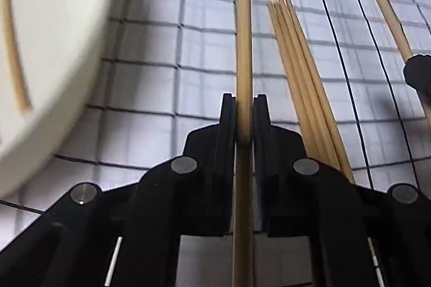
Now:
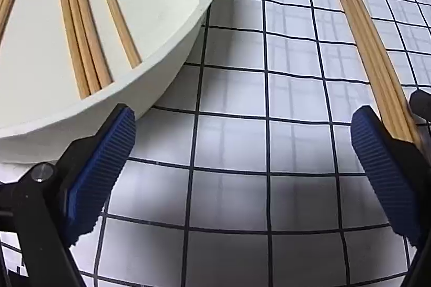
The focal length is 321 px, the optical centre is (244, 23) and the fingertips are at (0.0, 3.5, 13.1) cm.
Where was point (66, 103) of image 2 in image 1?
out of view
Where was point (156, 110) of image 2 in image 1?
[58, 159]
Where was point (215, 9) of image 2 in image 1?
[125, 39]
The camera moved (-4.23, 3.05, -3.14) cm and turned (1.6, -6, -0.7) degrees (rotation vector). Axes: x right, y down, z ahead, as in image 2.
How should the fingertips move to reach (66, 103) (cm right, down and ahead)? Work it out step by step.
Match in image 1: out of view, so can't triangulate
Estimated depth ≈ 16.8 cm
Right of the camera ≈ -10.7 cm
Down from the camera ≈ 4.8 cm
From the fingertips = (right, down, depth) − fingertips = (-10.7, 4.8, 16.8) − (0.0, 3.5, 13.1) = (-10.7, 1.3, 3.7) cm
Between the fingers? no
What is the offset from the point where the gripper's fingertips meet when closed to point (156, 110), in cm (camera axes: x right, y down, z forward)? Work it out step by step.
Match in image 1: (58, 159)
Lens distortion: too large to triangulate
Estimated depth ≈ 20.2 cm
Right of the camera ≈ -5.8 cm
Down from the camera ≈ 5.7 cm
From the fingertips = (right, down, depth) − fingertips = (-5.8, 5.7, 20.2) − (0.0, 3.5, 13.1) = (-5.8, 2.2, 7.1) cm
Between the fingers? no
